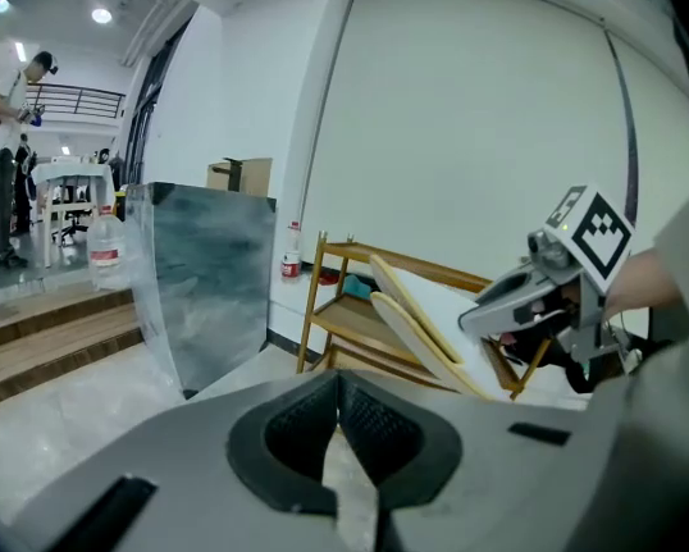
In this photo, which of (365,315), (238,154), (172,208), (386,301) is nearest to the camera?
(386,301)

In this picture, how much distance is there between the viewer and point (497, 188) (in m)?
0.68

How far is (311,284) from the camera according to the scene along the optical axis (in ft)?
1.89

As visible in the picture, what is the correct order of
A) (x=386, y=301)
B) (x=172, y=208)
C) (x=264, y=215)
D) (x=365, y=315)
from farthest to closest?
1. (x=264, y=215)
2. (x=365, y=315)
3. (x=172, y=208)
4. (x=386, y=301)

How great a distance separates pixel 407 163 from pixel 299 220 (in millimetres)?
612

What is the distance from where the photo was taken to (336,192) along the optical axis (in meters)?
0.92

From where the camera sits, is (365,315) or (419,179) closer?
(365,315)

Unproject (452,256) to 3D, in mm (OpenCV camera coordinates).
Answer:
(486, -84, 809)

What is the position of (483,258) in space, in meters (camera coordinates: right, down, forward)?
(0.619, -0.077, 0.762)

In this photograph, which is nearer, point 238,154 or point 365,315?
point 365,315

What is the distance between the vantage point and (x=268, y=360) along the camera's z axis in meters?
0.95

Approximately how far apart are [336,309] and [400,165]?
0.70 m

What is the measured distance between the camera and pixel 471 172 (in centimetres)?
70.1

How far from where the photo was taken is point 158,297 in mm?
447

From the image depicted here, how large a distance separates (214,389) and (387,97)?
5.235ft

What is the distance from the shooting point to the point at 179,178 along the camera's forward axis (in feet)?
4.00

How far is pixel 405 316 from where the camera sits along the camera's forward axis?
0.642 feet

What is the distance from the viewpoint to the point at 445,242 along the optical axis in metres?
0.81

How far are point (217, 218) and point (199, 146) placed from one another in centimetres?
111.6

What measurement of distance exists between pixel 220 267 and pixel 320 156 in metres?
0.73

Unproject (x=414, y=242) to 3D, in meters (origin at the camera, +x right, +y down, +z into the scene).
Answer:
(0.319, -0.151, 0.852)

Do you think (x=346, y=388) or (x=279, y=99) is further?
(x=279, y=99)

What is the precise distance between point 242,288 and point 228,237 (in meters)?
0.24
